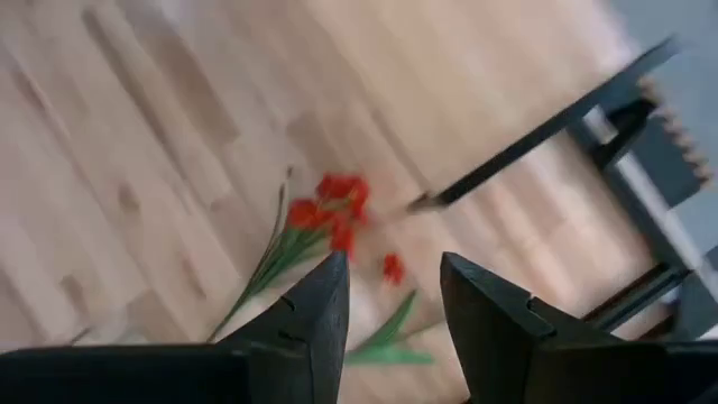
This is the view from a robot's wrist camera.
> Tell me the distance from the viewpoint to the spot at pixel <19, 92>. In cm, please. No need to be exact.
Around 42 centimeters
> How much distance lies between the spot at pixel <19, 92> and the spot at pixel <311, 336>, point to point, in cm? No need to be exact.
Around 56 centimeters
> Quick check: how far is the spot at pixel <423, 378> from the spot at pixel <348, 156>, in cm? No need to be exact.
Around 26 centimeters
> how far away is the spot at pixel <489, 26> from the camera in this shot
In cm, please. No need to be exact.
Around 28 centimeters
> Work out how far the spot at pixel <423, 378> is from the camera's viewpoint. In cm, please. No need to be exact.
Around 40 centimeters
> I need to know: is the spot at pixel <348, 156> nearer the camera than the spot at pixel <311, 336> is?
No
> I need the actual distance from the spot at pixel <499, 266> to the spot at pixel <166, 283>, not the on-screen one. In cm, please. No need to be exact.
Around 38 centimeters
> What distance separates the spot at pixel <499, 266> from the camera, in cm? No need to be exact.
Around 41 centimeters
